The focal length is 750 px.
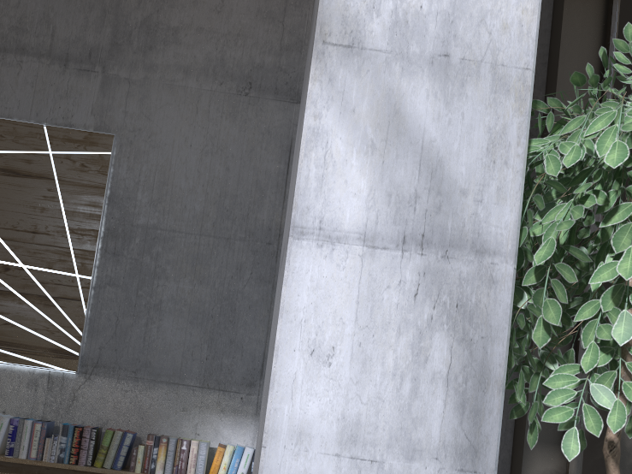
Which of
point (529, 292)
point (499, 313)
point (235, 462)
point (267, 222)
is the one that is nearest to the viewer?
point (499, 313)

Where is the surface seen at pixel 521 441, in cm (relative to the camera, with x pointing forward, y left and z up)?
(453, -126, -125)

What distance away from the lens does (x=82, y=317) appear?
454cm

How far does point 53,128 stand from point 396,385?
13.2 feet

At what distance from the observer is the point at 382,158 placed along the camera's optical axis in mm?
1360

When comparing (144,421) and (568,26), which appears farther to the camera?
(568,26)

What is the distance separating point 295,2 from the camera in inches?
202

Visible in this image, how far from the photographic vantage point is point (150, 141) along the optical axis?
15.9 feet

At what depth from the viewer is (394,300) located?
1308 millimetres

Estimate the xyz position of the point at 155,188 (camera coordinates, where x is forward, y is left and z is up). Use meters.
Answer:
(4.78, 1.02, 0.30)

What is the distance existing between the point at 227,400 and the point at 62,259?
1.34 m

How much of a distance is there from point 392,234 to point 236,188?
357 cm

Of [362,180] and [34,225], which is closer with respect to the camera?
[362,180]

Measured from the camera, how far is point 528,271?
1439mm

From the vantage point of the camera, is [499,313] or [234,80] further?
[234,80]

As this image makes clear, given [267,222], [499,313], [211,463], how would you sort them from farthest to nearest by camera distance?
[267,222], [211,463], [499,313]

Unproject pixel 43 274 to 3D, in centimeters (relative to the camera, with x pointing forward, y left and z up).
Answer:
(457, 168, -23)

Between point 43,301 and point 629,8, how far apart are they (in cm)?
369

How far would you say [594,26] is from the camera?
5.10 metres

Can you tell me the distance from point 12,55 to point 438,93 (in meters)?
4.19

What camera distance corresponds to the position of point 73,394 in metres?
4.46

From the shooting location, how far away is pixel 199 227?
475cm

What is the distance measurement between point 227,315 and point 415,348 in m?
3.45
